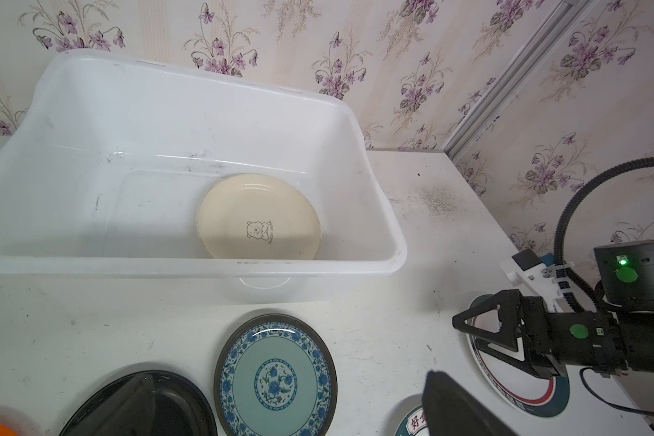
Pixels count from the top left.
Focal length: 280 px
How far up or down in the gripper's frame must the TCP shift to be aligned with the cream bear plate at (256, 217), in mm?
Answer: The up/down offset of the cream bear plate at (256, 217) from the tool axis, in the gripper frame, is 99 mm down.
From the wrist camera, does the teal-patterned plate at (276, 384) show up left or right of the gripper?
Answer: My answer: left.
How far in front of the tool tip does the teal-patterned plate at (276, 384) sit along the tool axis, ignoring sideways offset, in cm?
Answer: Around 16.4 cm to go.
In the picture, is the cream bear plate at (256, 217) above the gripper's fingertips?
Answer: Yes.
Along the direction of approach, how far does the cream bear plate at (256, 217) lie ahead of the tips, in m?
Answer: Estimated 0.351 m.
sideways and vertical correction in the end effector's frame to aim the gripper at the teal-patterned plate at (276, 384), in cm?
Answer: The in-plane displacement from the gripper axis to the teal-patterned plate at (276, 384) amounts to 1.9 cm to the left and 22.6 cm down.
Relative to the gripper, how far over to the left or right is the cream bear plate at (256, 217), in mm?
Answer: 57 mm to the left to line up with the cream bear plate at (256, 217).
